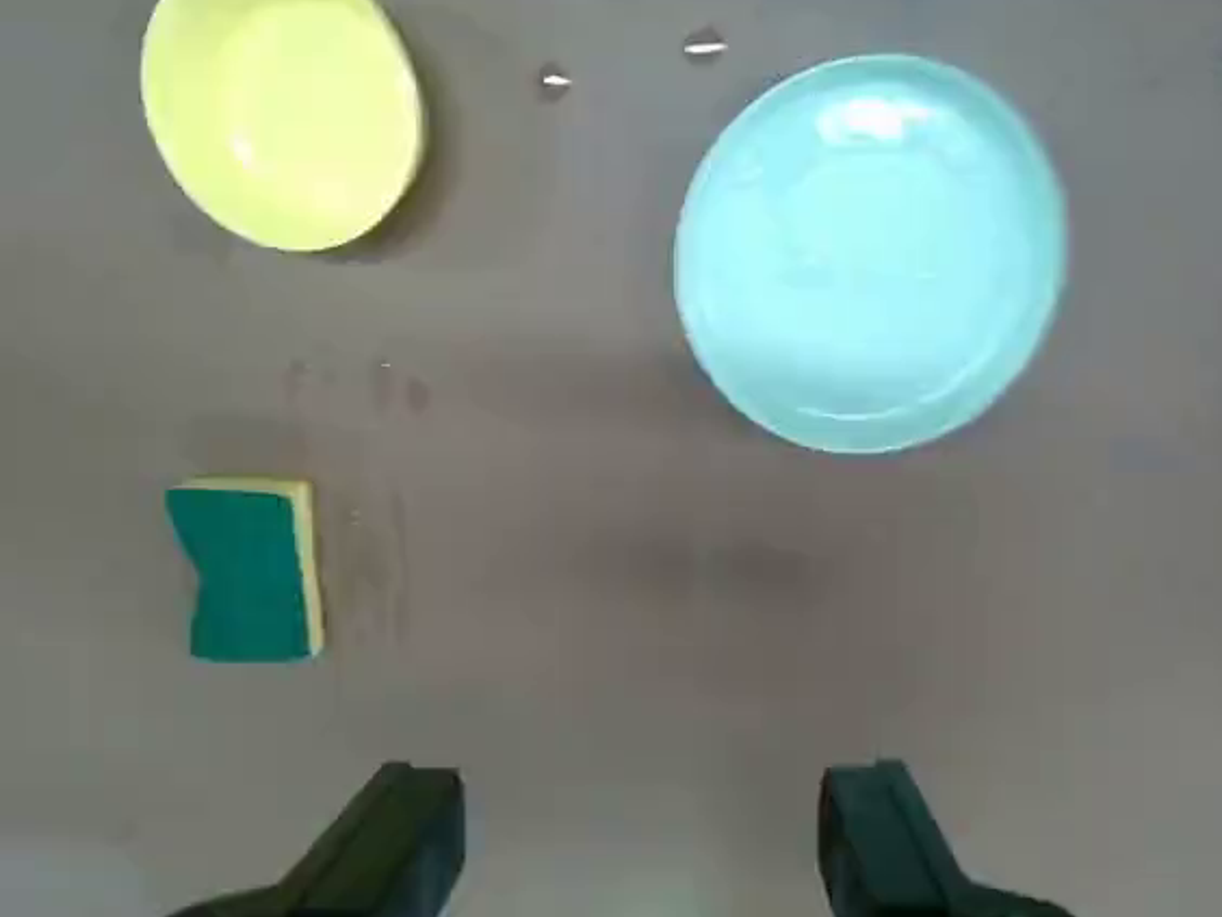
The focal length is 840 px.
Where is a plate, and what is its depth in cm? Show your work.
Location: (869, 241)
Edges: (869, 57), (869, 451)
Apparent span = 451 - 57 = 394 px
Real span ≈ 18.2 cm
Depth = focal length · real span / apparent span = 840 · 18.2 / 394 = 38.8 cm
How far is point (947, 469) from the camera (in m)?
0.452
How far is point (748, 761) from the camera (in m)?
0.520
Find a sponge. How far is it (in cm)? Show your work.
Location: (243, 527)
Edges: (198, 573), (315, 562)
Apparent span = √((315 - 198)² + (573 - 562)²) = 118 px
Real span ≈ 6.2 cm
Depth = focal length · real span / apparent span = 840 · 6.2 / 118 = 44.1 cm
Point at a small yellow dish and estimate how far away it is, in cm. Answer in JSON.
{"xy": [282, 89], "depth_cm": 39.0}
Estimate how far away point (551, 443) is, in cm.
45.4
